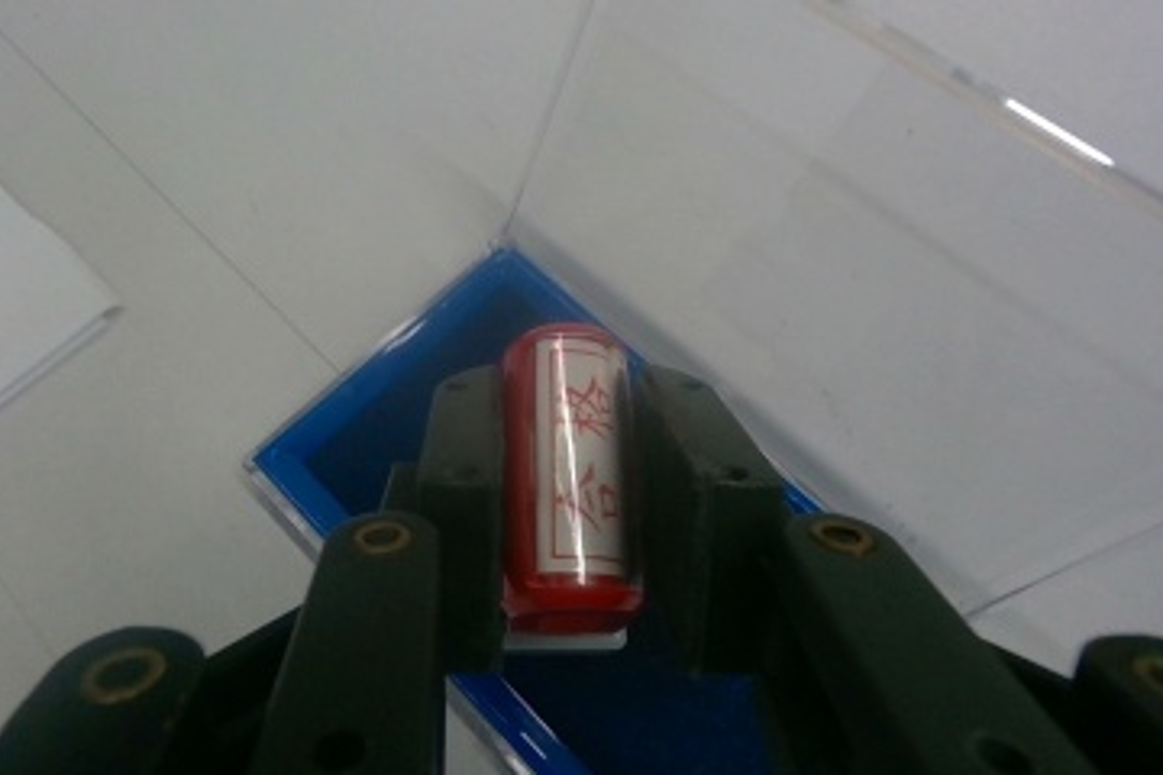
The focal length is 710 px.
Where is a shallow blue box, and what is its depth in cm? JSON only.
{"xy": [579, 712], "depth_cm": 14.2}
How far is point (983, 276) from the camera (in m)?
0.199
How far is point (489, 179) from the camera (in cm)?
21.0
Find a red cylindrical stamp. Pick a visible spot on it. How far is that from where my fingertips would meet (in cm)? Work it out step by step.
Where the fingertips would meet: pixel (561, 427), depth: about 11.2 cm
Red cylindrical stamp: pixel (566, 382), depth: about 9.4 cm
Forward = object depth - fingertip depth = 9.4 - 11.2 = -1.8 cm
Right of the fingertips: about -0.1 cm
Down from the fingertips: about -0.7 cm
Distance = sqrt(forward^2 + right^2 + down^2) = sqrt((-1.8)^2 + (-0.1)^2 + (-0.7)^2) = 1.9 cm
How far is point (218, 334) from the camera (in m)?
0.190
